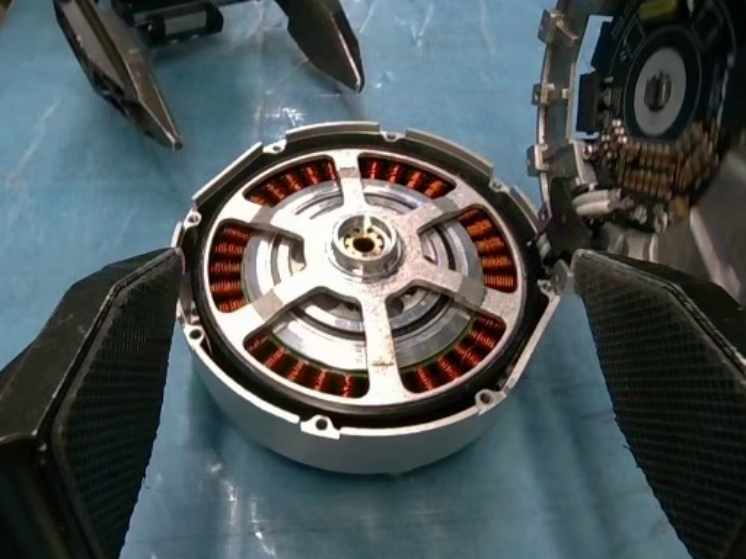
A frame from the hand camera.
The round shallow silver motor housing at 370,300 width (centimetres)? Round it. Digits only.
9

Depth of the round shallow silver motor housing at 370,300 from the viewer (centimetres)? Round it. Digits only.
13

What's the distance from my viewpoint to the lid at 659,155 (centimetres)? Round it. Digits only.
11

